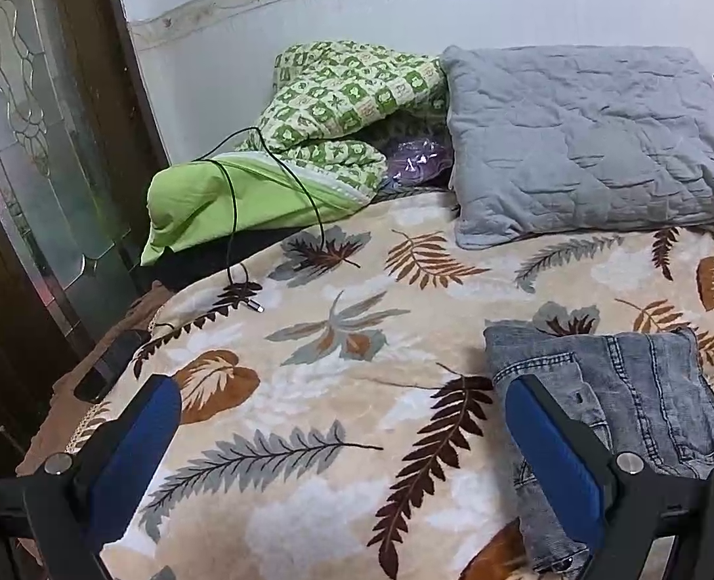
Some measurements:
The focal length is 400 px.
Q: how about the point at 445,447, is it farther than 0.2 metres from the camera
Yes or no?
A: yes
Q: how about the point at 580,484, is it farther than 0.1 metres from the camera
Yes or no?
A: no
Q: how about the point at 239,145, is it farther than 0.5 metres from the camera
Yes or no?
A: yes
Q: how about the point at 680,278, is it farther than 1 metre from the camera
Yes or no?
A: no
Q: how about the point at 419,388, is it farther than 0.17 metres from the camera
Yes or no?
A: yes
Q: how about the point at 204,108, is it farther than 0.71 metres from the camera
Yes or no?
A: yes
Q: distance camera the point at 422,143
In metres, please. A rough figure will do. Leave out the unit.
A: 0.79
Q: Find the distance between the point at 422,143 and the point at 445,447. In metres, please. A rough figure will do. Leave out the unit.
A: 0.64
